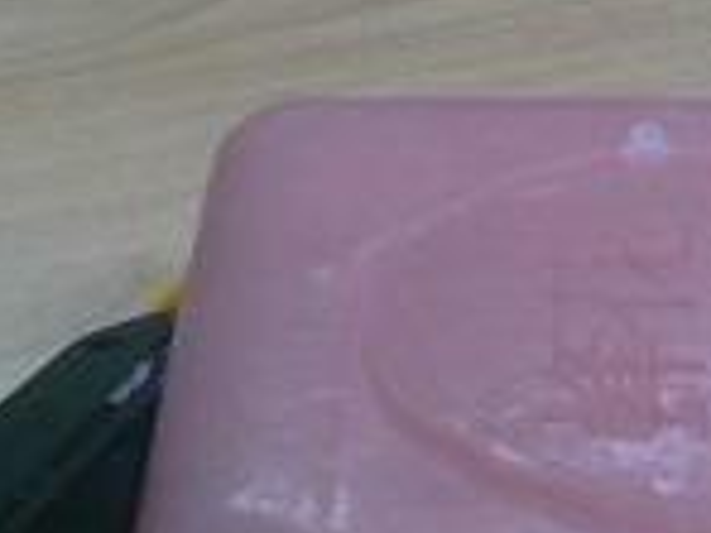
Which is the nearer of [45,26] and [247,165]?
[247,165]

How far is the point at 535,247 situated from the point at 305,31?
0.145 m

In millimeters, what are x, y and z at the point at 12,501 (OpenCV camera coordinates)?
(-21, 15, 69)

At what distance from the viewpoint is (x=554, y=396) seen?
0.076 m

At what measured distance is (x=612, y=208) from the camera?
3.28 inches

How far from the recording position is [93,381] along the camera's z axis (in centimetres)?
8.5

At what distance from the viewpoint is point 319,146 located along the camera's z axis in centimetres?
9.2

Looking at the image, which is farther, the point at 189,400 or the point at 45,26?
the point at 45,26

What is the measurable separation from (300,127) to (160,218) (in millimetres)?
110

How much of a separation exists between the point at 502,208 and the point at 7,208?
138 mm

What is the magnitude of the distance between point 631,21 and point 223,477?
0.551 ft

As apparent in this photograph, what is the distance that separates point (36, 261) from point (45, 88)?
1.50 inches

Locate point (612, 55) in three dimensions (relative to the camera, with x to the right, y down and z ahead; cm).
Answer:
(5.3, -4.4, 21.2)

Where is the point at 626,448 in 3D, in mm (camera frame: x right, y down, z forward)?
(20, 13, 73)

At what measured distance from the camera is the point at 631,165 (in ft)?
0.279

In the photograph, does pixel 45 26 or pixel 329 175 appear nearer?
pixel 329 175

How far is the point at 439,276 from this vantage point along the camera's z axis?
0.083 m

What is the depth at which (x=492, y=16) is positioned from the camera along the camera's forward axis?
0.716 ft

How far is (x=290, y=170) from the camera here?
9.1 centimetres

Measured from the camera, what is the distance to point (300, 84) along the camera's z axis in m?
0.212

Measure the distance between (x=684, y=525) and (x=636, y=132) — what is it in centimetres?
3.4
